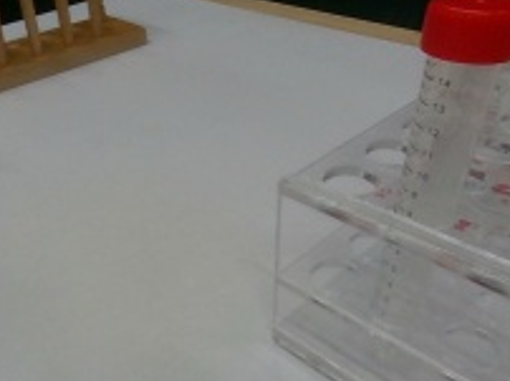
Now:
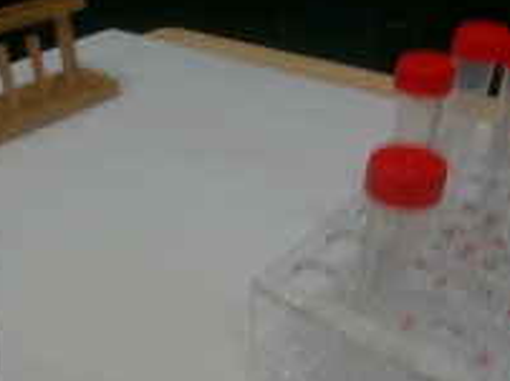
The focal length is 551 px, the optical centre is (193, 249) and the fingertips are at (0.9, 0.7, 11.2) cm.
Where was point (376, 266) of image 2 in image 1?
[429, 147]
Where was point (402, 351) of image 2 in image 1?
[456, 254]
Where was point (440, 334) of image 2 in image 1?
[502, 240]
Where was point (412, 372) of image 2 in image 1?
[468, 276]
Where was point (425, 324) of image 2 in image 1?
[484, 229]
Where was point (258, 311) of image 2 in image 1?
[284, 222]
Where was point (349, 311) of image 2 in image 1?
[393, 212]
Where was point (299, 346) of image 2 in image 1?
[328, 271]
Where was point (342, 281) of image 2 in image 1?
[384, 185]
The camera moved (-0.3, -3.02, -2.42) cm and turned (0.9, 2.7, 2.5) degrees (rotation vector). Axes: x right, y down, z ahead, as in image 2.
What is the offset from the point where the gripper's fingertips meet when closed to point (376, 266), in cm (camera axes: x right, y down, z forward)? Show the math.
Match in image 1: (429, 147)
Lens distortion: small
With the camera's turn undone = (429, 147) rotated by (-0.9, -2.7, -2.5) degrees = (394, 148)
Shift in y = 148 - 266 = -118 px
Pixels from centre = 148 - 249 = -101 px
Depth = (focal length * move down - pixels from centre * move ahead) / shift = (551 * (-3.02) - (-101) * (-2.42)) / (-118) = (-1664.02 - 244.42) / (-118) = -1908.44 / (-118) = 16.2 cm
Right of the camera = (x - centre x) * depth / focal length = (376 - 193) * 16.2 / 551 = 5.4 cm
Down from the camera = (y - centre y) * depth / focal length = (266 - 249) * 16.2 / 551 = 0.5 cm
From the fingertips = (right, down, depth) - fingertips = (5.4, 0.5, 16.2) - (0.9, 0.7, 11.2) = (4.5, -0.2, 5.0) cm
Between the fingers? no
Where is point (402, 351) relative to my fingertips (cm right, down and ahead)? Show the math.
Match in image 1: (456, 254)
Lens distortion: small
With the camera's turn undone = (456, 254) rotated by (-0.9, -2.7, -2.5) degrees = (425, 252)
Shift in y = 252 - 351 = -99 px
Pixels from centre = 252 - 249 = 3 px
Depth = (focal length * move down - pixels from centre * move ahead) / shift = (551 * (-3.02) - 3 * (-2.42)) / (-99) = (-1664.02 - (-7.26)) / (-99) = -1656.76 / (-99) = 16.7 cm
Right of the camera = (x - centre x) * depth / focal length = (402 - 193) * 16.7 / 551 = 6.3 cm
Down from the camera = (y - centre y) * depth / focal length = (351 - 249) * 16.7 / 551 = 3.1 cm
From the fingertips = (right, down, depth) - fingertips = (6.3, 3.1, 16.7) - (0.9, 0.7, 11.2) = (5.4, 2.4, 5.5) cm
Between the fingers? no
